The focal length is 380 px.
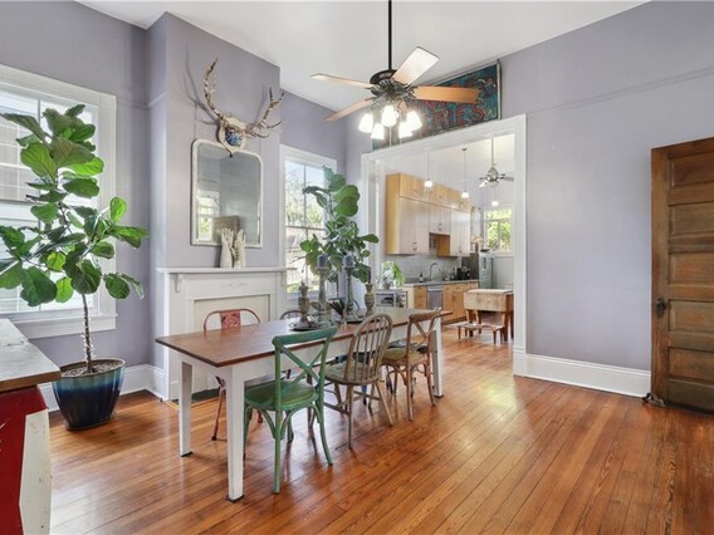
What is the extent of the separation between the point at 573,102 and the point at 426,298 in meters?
3.91

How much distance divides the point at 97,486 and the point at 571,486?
8.60 ft

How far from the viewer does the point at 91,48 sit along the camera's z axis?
10.8ft

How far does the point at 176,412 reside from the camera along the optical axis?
3122mm

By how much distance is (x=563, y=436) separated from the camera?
8.80ft

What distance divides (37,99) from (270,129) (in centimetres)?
208

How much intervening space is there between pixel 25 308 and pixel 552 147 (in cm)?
504

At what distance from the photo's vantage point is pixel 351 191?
3984 millimetres

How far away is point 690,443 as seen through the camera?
8.36 ft

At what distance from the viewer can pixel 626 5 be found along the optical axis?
3383 mm

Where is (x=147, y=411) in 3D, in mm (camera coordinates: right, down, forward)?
(-1760, 1210, 3136)

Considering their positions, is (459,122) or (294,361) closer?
(294,361)

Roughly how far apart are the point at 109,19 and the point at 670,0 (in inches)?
194

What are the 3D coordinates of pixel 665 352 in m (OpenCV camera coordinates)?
(2.61, 0.72, 3.22)

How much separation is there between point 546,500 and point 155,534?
192 centimetres

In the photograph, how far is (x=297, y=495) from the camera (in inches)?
79.0

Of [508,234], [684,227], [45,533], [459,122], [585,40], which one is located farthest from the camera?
[508,234]

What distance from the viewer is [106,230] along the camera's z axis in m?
2.82

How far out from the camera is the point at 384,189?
6714 mm

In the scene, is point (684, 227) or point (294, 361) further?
point (684, 227)

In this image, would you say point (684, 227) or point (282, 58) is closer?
point (684, 227)

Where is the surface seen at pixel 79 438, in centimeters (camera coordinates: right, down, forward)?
(-197, 122, 264)

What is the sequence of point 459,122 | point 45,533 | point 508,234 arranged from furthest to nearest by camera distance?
point 508,234 > point 459,122 > point 45,533
